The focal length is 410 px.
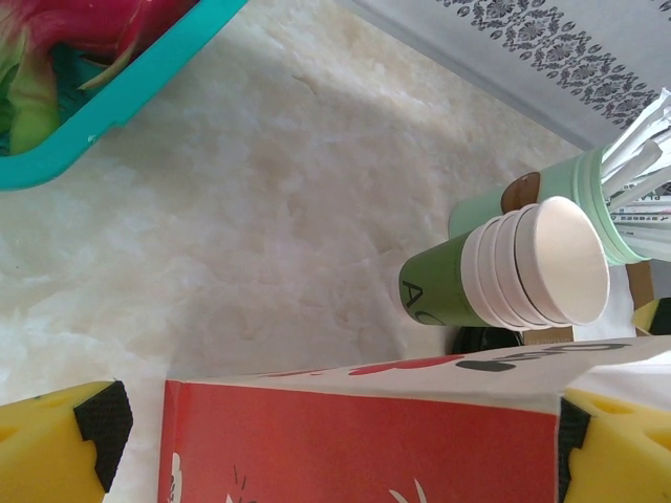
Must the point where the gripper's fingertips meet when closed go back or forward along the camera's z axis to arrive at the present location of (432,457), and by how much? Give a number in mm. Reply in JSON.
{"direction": "back", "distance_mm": 19}

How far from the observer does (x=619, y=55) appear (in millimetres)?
528

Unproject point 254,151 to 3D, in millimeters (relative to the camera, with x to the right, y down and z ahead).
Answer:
(-62, -86, 343)

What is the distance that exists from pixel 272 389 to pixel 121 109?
14.7 centimetres

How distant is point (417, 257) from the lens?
371 millimetres

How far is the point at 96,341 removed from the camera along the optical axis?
0.840 ft

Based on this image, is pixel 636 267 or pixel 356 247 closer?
pixel 356 247

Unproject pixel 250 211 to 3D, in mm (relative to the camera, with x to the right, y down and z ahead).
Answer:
(-63, -35, 330)

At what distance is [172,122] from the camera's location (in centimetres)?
31.2

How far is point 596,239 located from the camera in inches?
11.72

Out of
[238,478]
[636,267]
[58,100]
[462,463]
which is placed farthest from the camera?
[636,267]

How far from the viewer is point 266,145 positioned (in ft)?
1.15

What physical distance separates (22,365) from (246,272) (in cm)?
14.9

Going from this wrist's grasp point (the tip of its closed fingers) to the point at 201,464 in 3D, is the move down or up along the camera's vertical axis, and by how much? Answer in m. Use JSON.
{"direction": "down", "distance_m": 0.061}

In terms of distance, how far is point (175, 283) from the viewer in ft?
0.94

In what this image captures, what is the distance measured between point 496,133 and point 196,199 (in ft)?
1.34

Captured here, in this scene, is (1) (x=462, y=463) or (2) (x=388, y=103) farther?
(2) (x=388, y=103)

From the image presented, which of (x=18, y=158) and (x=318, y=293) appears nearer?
(x=18, y=158)

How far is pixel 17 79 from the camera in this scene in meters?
0.22

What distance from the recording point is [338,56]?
416 millimetres

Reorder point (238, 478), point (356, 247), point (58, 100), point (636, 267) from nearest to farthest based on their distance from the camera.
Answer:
point (238, 478) → point (58, 100) → point (356, 247) → point (636, 267)

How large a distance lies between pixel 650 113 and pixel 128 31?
0.37 metres

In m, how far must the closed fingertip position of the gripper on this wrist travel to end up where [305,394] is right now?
0.02

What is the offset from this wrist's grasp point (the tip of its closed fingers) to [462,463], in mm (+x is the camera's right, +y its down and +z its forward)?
(22, 1, -25)

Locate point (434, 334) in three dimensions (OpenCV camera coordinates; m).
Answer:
(0.104, 0.078, 0.405)

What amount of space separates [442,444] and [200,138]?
0.991 feet

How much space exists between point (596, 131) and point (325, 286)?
601 millimetres
